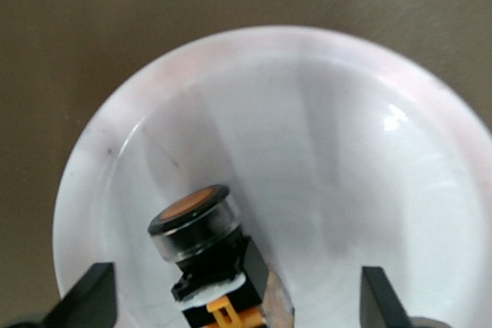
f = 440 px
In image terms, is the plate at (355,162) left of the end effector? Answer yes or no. no
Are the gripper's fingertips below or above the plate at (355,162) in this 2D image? The gripper's fingertips appear below the plate at (355,162) in the 2D image.
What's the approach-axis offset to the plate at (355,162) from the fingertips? The plate at (355,162): 15 millimetres.
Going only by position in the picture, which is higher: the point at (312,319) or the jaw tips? In the picture, the jaw tips appear higher than the point at (312,319).
